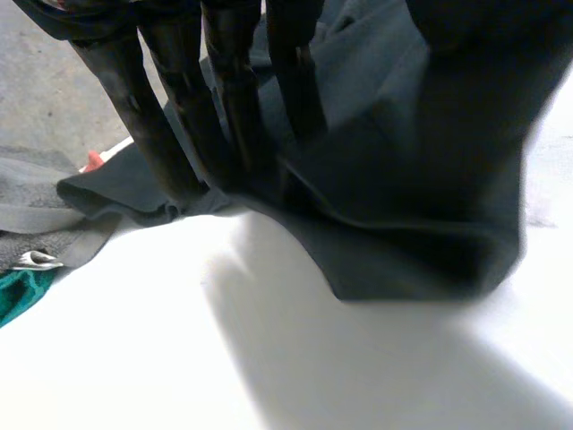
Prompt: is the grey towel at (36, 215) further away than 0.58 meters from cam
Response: No.

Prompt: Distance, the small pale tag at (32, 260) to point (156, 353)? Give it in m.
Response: About 0.155 meters.

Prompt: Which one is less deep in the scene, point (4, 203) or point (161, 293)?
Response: Point (161, 293).

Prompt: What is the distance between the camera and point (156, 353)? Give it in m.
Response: About 0.179 meters.

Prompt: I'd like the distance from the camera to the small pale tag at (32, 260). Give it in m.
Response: About 0.263 meters.

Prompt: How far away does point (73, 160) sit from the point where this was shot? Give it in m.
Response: About 0.638 meters.

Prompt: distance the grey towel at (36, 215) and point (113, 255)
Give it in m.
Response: About 0.060 meters.

